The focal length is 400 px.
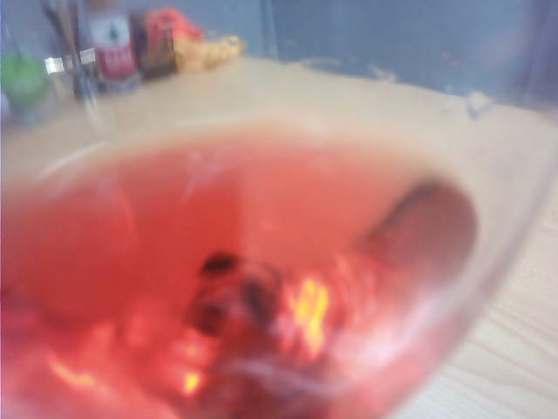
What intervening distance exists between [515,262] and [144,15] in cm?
78.3

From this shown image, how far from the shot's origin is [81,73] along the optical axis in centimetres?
69.7

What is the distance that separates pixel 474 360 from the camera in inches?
10.01

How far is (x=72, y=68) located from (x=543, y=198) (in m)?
0.731

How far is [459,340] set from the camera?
26.7cm

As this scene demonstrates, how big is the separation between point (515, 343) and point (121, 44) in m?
0.727

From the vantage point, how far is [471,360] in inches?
10.02

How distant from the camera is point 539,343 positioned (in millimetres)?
263

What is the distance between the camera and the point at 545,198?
0.410m

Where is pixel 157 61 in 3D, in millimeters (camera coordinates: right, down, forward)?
(-260, -301, 818)

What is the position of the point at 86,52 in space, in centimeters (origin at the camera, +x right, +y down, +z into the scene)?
(-34.0, -26.8, 68.8)

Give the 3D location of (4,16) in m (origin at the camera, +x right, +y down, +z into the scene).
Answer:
(-0.458, -0.315, 0.644)

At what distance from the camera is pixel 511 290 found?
304mm

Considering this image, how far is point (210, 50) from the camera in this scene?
0.906 m

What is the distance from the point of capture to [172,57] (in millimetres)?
842

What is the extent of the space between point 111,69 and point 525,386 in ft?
2.446

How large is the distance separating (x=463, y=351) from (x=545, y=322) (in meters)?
0.069
